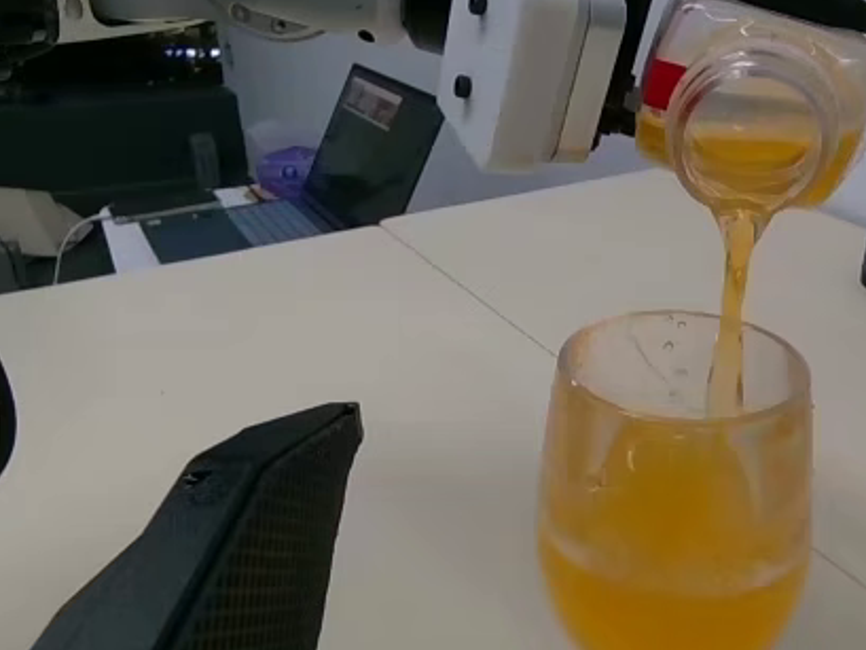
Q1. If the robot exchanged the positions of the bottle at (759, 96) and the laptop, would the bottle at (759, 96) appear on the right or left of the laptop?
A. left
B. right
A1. A

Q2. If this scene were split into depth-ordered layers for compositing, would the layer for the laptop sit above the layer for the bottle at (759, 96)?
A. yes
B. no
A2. B

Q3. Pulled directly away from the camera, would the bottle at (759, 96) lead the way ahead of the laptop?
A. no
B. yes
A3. A

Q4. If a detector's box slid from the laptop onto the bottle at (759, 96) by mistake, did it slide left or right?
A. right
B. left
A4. A

